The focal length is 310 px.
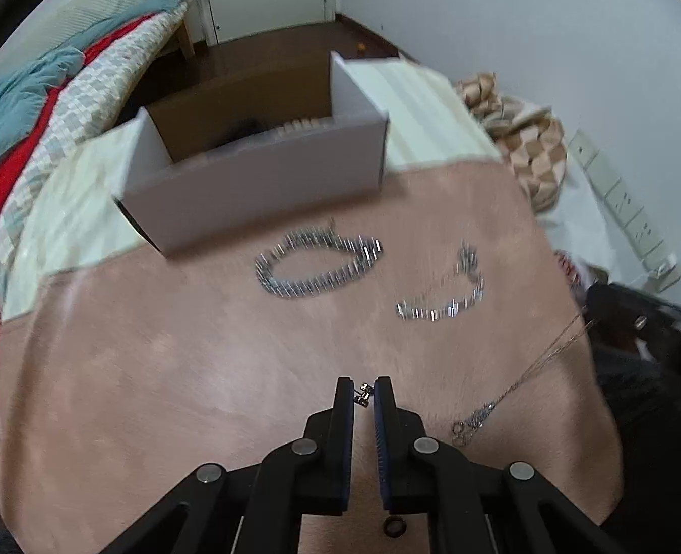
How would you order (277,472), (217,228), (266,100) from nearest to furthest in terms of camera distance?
(277,472) < (217,228) < (266,100)

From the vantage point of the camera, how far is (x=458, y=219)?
222 mm

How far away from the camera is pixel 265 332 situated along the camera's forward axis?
0.18 metres

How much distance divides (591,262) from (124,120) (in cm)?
192.4

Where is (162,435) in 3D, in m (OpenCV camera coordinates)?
(-0.113, 0.095, 0.151)

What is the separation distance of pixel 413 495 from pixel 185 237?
214 mm

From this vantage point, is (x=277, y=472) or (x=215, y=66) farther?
(x=215, y=66)

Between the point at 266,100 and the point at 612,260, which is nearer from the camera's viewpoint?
the point at 266,100

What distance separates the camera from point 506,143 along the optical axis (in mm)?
628

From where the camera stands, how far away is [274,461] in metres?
0.07

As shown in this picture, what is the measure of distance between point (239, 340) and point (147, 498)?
127 mm

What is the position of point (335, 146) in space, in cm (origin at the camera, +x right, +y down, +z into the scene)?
(-0.4, -8.3, 18.4)

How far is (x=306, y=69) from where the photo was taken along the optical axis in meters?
0.23

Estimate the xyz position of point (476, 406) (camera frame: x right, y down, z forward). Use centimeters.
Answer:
(7.9, 7.5, 15.7)

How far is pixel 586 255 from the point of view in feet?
1.58

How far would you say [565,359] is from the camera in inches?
6.55

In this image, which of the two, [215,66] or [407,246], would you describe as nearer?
[407,246]

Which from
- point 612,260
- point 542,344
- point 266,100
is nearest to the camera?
point 542,344

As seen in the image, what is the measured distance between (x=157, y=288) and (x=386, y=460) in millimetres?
199

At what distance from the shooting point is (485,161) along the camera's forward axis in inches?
10.14

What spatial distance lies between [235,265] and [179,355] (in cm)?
7.2

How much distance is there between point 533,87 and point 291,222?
872 mm

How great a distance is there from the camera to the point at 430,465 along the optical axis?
66mm
